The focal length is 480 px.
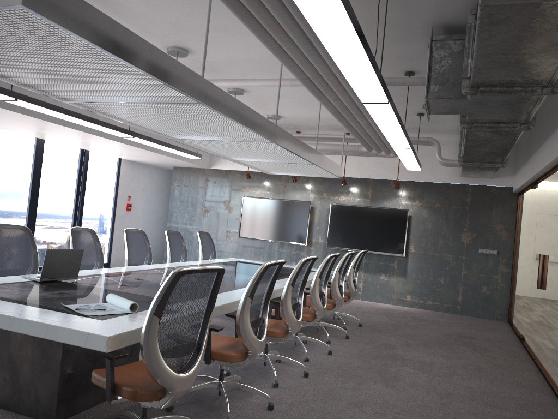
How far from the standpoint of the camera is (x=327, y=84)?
4762mm

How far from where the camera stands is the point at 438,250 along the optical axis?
9.56 m

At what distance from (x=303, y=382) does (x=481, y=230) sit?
621cm

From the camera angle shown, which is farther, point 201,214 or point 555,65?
point 201,214

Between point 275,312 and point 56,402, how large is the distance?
2266mm

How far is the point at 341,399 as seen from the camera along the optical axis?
4093 mm

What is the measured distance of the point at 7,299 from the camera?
3.24 m

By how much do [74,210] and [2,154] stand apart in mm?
2016

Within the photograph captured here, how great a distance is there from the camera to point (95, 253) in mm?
5558

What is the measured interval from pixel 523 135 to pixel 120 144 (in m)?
7.03

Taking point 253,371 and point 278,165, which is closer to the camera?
point 253,371

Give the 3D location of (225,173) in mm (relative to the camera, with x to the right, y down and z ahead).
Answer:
(-1250, -844, 11258)

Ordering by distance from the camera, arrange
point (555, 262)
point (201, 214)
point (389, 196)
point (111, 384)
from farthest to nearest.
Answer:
point (201, 214)
point (389, 196)
point (555, 262)
point (111, 384)

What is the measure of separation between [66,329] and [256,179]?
27.8 ft

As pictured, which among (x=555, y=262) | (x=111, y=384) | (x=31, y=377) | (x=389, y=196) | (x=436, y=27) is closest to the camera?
(x=111, y=384)

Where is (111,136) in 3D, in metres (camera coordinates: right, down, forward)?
(-2.81, -1.22, 8.14)

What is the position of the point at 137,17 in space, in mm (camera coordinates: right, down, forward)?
(-1427, -1931, 4857)

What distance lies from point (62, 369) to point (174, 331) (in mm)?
942

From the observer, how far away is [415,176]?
9.80m

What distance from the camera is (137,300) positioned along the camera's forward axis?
3.67m

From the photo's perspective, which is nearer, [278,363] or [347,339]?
[278,363]

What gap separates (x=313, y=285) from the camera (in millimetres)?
5235

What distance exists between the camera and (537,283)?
617cm
